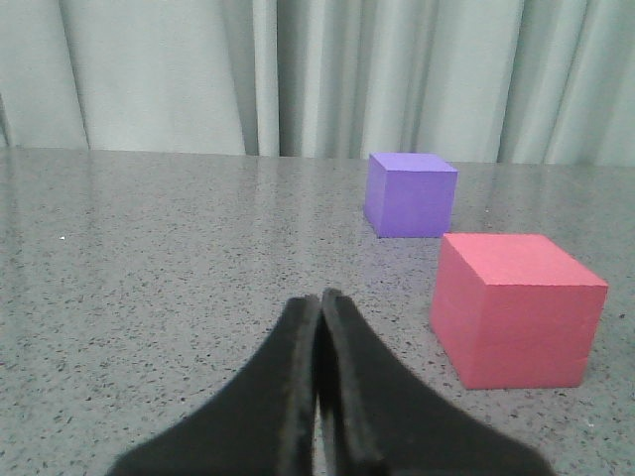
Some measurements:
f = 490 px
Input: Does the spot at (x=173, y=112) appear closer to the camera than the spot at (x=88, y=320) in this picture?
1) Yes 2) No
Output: 2
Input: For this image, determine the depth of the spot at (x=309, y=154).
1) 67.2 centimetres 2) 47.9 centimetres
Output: 1
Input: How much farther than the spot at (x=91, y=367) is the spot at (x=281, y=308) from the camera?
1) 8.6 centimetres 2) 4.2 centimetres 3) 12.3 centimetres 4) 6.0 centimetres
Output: 4
